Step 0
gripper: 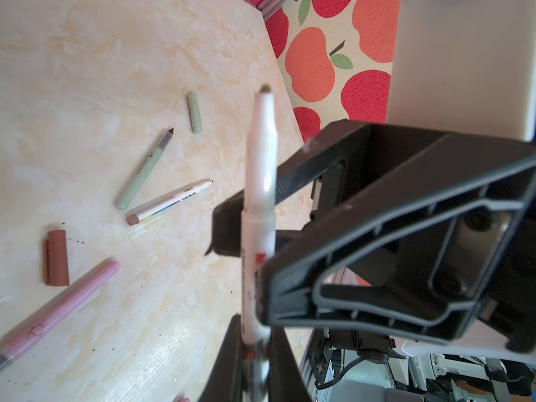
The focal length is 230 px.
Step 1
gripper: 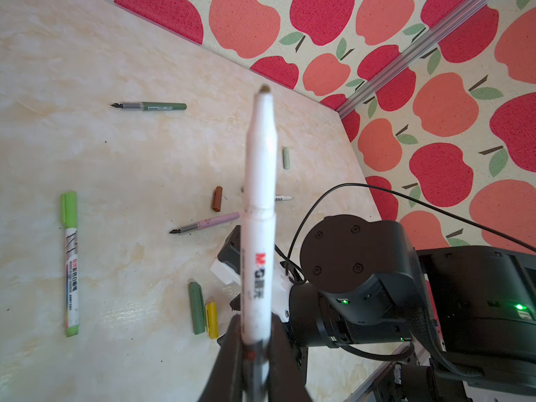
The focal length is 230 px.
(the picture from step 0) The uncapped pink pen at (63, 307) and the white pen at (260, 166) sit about 20.8 cm from each other.
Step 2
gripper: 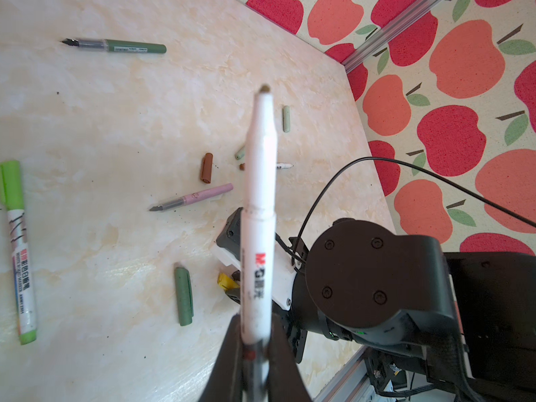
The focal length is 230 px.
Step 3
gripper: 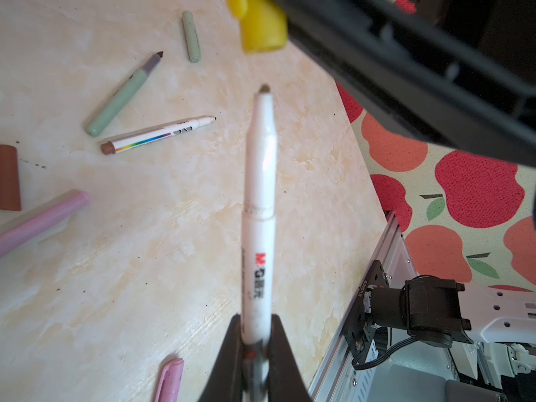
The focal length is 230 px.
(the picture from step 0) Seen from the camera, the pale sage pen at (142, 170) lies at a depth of 23.9 cm.
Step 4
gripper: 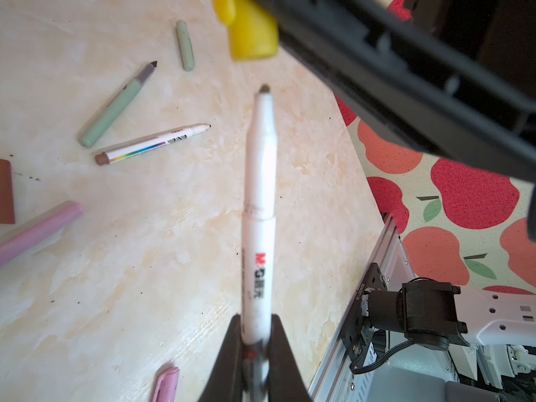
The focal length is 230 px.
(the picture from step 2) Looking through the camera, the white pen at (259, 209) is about 6.4 cm away.
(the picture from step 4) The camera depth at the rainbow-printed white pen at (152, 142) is 21.7 cm.
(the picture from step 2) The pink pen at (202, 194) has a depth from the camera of 29.5 cm.
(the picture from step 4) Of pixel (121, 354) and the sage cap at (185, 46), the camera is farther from the sage cap at (185, 46).
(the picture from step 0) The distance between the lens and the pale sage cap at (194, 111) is 32.0 cm.
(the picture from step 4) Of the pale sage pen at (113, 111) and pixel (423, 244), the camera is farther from pixel (423, 244).
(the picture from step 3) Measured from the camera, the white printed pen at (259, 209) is 6.4 cm away.
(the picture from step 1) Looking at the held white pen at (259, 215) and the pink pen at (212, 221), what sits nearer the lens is the held white pen.
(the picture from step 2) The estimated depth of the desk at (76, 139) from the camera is 22.3 cm.
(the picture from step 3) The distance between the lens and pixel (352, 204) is 50.0 cm.
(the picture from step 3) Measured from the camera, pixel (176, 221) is 22.1 cm away.
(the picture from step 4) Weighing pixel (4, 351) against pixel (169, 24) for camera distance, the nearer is pixel (4, 351).
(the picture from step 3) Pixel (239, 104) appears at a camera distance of 31.5 cm.
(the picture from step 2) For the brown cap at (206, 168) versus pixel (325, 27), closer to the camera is the brown cap at (206, 168).
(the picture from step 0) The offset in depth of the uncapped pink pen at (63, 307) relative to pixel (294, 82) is -53.4 cm.
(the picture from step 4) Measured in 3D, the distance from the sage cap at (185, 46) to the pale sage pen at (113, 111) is 13.1 cm.
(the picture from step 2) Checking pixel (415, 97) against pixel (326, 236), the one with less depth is pixel (326, 236).
